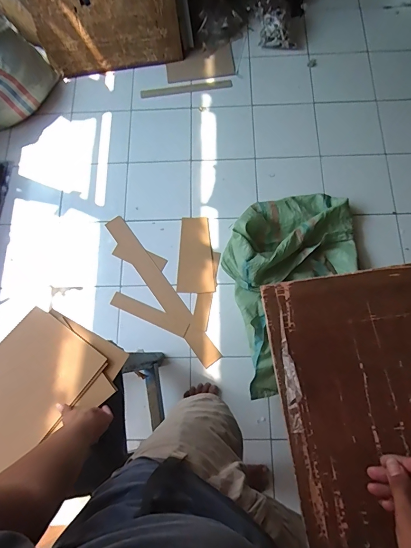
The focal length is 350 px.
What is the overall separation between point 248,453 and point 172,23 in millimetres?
2016

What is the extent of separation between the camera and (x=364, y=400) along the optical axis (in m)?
0.518

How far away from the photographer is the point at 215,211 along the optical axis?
1626 mm

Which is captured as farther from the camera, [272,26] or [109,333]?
[272,26]

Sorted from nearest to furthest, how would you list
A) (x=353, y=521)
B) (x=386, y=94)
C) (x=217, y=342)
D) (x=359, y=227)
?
(x=353, y=521), (x=217, y=342), (x=359, y=227), (x=386, y=94)

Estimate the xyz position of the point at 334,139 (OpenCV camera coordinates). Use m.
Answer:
(0.630, -0.655, 1.732)

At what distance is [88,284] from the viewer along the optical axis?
155.4 cm

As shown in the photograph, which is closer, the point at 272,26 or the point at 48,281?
the point at 48,281

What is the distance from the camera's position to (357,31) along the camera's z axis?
75.27 inches

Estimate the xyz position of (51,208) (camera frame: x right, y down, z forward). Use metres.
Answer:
(-0.740, -0.315, 1.697)

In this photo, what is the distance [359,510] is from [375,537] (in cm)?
3.5

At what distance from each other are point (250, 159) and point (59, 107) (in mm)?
1028

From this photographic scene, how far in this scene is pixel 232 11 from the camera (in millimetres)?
1909

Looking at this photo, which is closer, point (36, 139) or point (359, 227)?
point (359, 227)

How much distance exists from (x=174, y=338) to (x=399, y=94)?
164.9cm

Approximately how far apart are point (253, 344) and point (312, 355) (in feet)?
2.649

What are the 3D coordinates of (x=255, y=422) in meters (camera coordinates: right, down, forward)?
(0.190, 0.567, 1.356)

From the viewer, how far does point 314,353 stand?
550 millimetres

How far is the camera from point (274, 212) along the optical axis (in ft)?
5.064

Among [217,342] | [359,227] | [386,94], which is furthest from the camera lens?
[386,94]

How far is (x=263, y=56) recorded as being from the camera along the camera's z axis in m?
1.891

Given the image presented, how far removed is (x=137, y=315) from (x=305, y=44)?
5.473ft

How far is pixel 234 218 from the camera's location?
1.587 meters
